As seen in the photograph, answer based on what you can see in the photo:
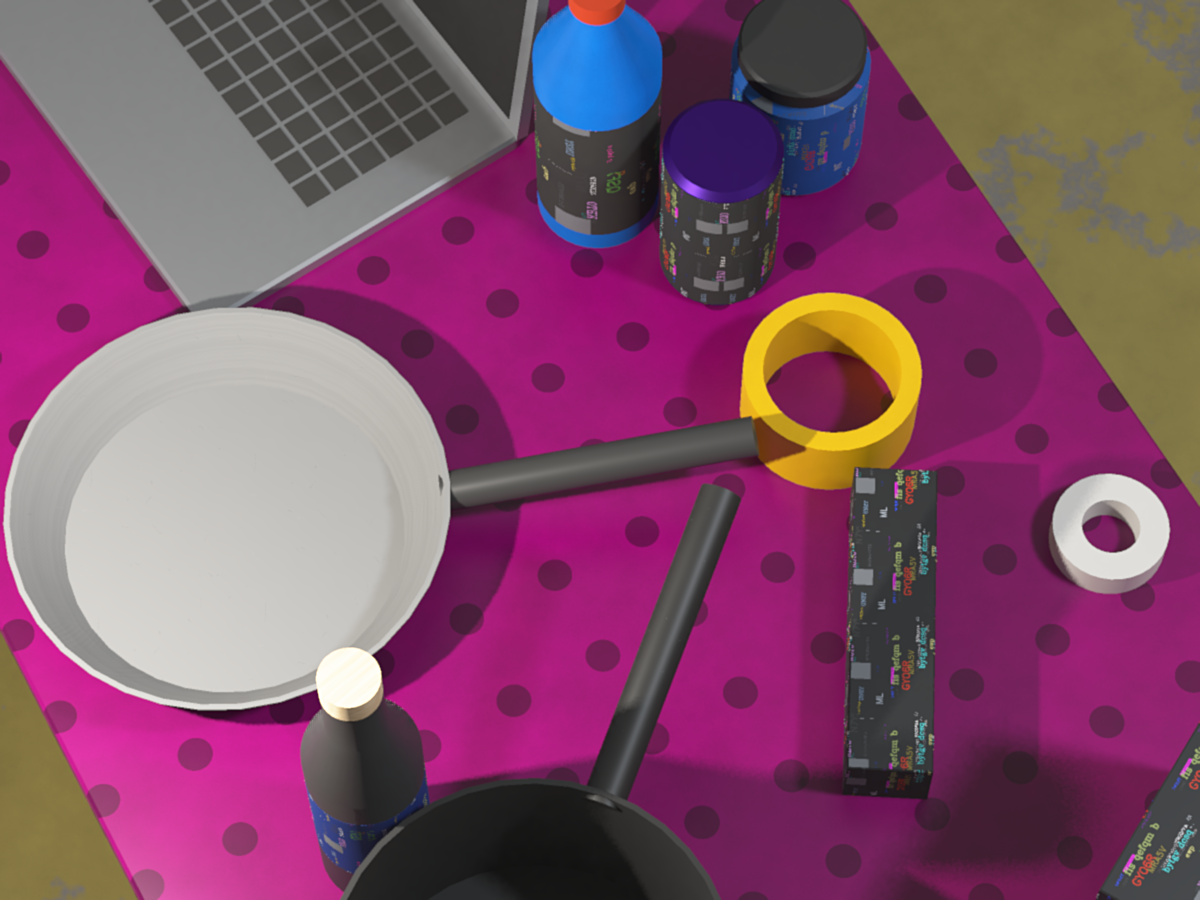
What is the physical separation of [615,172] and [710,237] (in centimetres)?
6.6

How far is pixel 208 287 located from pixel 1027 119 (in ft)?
3.874

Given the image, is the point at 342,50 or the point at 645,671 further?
the point at 342,50

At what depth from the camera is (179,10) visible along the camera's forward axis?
204.5 cm

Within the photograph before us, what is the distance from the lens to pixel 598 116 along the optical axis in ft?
6.105

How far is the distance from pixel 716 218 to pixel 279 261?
0.860 feet

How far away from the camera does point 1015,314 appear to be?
196.7 cm

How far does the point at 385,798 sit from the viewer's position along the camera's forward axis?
1688 mm

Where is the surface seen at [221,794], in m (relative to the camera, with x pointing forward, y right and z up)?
(1.839, -0.201, -0.183)

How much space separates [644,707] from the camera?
1729 millimetres

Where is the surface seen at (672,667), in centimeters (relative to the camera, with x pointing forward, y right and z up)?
(173.8, 3.6, -10.9)

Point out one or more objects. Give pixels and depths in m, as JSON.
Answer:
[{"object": "pan", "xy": [257, 503], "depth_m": 1.911}, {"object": "can", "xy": [720, 201], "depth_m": 1.864}]

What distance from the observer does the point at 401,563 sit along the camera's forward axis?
6.210 ft

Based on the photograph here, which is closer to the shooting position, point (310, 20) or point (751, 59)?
point (751, 59)

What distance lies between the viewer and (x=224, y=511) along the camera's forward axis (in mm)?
1909

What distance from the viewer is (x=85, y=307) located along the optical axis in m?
1.971

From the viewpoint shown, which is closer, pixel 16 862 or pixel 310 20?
pixel 310 20

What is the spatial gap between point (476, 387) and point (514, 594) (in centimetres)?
12.9
